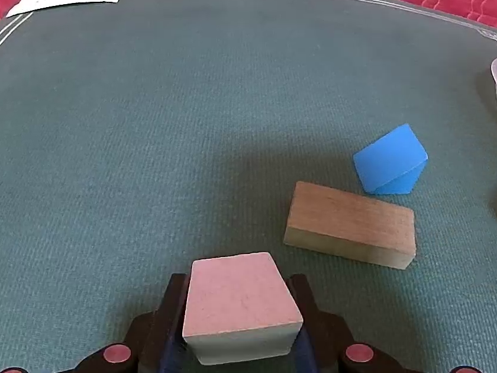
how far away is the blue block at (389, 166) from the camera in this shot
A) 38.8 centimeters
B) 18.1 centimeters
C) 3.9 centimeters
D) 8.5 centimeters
B) 18.1 centimeters
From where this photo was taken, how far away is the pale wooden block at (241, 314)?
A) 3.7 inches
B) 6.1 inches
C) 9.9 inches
A) 3.7 inches
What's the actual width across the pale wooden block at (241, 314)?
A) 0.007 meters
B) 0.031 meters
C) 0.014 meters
B) 0.031 meters
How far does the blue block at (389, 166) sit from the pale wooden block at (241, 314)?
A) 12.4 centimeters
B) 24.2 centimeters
A) 12.4 centimeters
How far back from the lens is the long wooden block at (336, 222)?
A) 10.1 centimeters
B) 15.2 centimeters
B) 15.2 centimeters
